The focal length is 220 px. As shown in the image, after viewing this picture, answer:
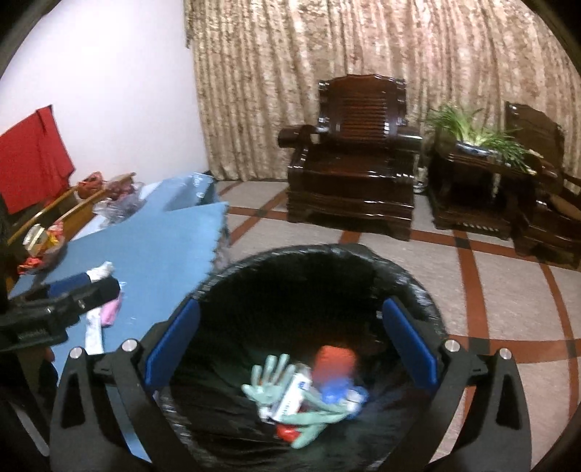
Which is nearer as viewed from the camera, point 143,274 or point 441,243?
point 143,274

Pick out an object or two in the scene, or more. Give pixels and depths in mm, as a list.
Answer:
- round trash bin (417, 291): 239 mm
- blue scrap (336, 390): 329 mm

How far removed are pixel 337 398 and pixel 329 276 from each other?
8.93 inches

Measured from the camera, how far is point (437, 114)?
1163 mm

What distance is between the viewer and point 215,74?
1.896 meters

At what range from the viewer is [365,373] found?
326mm

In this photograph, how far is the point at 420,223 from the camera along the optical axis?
4.232 feet

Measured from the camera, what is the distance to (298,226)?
146.1 centimetres

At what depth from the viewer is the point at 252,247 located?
1.320 meters

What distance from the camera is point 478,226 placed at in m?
1.084

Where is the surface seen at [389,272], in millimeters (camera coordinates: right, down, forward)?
(131, 46, 275)

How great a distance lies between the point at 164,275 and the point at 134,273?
100 mm

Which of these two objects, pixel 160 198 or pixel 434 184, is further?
pixel 434 184

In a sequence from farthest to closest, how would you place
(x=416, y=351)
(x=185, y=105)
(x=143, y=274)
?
(x=185, y=105) → (x=143, y=274) → (x=416, y=351)

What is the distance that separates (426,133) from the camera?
1.359 metres

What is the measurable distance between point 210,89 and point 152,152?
3.268 feet

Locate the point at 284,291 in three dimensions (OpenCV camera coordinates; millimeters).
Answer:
(-12, 87, 360)

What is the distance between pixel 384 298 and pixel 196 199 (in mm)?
1003
